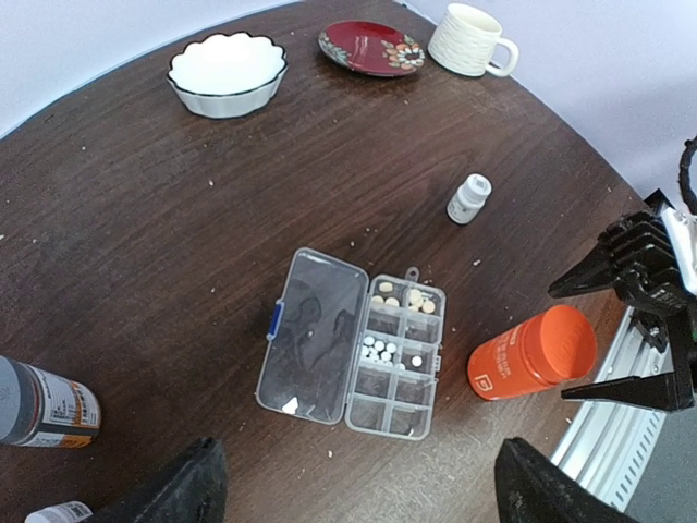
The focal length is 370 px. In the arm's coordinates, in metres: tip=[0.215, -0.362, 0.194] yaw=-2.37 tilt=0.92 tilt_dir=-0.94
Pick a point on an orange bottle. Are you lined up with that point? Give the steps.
Orange bottle: pixel (550, 349)
Going straight down, the gripper lands at: (317, 453)
Gap right in the image ≈ 0.133 m
Gap up in the image ≈ 0.058 m
Image right, in the arm's axes = (cos(yaw), sin(yaw)) = (cos(-2.37), sin(-2.37)) = (-0.717, -0.697)
Image up, in the arm's axes = (-sin(yaw), cos(yaw)) = (0.697, -0.717)
Move = gap right × image right + gap up × image up = 0.133 × (-0.717, -0.697) + 0.058 × (0.697, -0.717) = (-0.055, -0.134) m
Target = tip + move = (0.215, -0.362) + (-0.055, -0.134) = (0.160, -0.496) m
Distance to move = √((-0.055)² + (-0.134)²) = 0.145 m
Lined up (within 0.02 m)? 0.145 ≥ 0.02, so no
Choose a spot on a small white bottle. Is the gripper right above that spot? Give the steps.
Small white bottle: pixel (471, 196)
Going straight down, the gripper lands at: (317, 453)
Gap right in the image ≈ 0.128 m
Gap up in the image ≈ 0.222 m
Image right, in the arm's axes = (cos(yaw), sin(yaw)) = (cos(-2.37), sin(-2.37)) = (-0.717, -0.697)
Image up, in the arm's axes = (-sin(yaw), cos(yaw)) = (0.697, -0.717)
Move = gap right × image right + gap up × image up = 0.128 × (-0.717, -0.697) + 0.222 × (0.697, -0.717) = (0.063, -0.248) m
Target = tip + move = (0.215, -0.362) + (0.063, -0.248) = (0.278, -0.610) m
Distance to move = √(0.063² + (-0.248)²) = 0.256 m
Lined up (within 0.02 m)? 0.256 ≥ 0.02, so no
